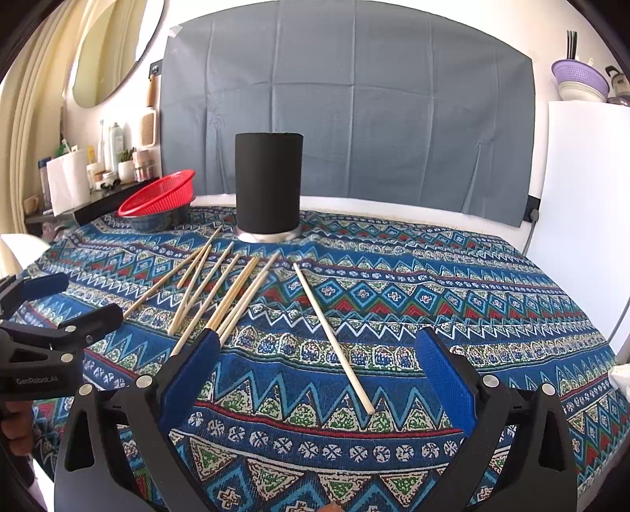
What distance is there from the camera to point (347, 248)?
1.186 feet

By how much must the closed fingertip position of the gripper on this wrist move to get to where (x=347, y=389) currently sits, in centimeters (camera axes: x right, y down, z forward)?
(2.2, 5.1, 2.0)

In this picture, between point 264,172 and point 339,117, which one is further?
point 339,117

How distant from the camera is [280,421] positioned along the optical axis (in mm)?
124

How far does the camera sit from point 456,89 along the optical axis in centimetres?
44.4

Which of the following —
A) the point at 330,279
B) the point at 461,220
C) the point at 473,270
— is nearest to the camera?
the point at 330,279

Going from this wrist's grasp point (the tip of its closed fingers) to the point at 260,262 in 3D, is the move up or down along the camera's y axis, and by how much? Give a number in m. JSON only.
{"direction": "up", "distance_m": 0.035}

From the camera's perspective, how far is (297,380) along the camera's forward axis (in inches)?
6.11

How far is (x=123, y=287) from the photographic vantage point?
0.230 m

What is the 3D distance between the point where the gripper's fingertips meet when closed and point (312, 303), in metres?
0.097

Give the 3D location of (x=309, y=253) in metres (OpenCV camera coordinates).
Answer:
(-0.006, -0.011, 0.322)

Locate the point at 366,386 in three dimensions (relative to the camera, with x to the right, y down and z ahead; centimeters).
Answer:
(3.7, 8.7, 15.1)

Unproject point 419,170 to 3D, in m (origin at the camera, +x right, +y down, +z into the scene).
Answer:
(0.279, -0.242, 0.567)

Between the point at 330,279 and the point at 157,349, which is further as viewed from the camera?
the point at 330,279

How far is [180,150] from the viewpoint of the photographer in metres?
0.603

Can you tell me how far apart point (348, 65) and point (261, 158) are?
16.41 inches

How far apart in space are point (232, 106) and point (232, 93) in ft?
0.141

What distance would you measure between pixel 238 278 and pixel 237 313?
2.38 inches

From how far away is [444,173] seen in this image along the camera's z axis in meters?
0.560

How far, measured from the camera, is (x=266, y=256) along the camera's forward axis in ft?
1.061

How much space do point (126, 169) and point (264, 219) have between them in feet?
2.036

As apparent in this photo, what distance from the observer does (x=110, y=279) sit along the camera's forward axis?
9.44 inches

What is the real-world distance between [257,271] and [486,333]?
0.266 meters

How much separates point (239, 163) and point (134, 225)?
24.5 cm

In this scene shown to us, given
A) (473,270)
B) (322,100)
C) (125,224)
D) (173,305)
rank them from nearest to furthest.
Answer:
(173,305)
(473,270)
(125,224)
(322,100)

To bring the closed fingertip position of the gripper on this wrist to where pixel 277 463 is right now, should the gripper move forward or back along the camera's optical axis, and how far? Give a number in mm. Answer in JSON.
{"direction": "back", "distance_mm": 31}

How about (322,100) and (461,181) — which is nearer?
(322,100)
